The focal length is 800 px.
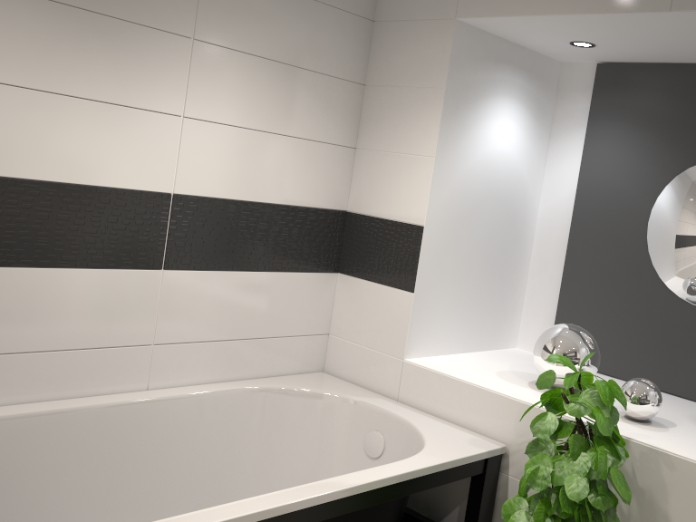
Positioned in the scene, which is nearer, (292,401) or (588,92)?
(292,401)

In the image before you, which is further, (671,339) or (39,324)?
(671,339)

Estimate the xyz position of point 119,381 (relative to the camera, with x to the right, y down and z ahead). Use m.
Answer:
(-0.81, 0.43, 2.92)

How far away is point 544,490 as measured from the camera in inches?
102

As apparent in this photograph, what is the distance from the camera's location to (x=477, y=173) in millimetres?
3446

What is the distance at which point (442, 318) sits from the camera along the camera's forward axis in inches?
136

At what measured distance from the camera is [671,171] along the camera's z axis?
3.36 meters

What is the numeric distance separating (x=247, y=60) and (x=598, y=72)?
1627 millimetres

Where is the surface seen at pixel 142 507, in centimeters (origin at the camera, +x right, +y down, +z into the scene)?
(-73, 88, 294)

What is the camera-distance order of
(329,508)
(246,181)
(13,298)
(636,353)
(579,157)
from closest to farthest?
(329,508) → (13,298) → (246,181) → (636,353) → (579,157)

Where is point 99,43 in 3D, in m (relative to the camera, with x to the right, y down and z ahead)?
(-0.81, -0.71, 2.64)

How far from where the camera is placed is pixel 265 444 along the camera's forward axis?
10.8 feet

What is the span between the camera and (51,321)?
2.71 m

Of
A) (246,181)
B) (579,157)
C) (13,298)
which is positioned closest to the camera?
(13,298)

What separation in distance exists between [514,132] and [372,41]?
76cm

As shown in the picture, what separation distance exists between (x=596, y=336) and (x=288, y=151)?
161 centimetres

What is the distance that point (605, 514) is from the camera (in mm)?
2451

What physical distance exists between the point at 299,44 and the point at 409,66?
1.54ft

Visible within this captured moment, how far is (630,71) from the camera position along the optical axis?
11.5 ft

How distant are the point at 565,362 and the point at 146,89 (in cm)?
168

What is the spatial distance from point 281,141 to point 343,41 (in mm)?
533

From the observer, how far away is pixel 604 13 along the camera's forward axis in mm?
2712

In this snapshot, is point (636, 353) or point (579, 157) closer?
point (636, 353)
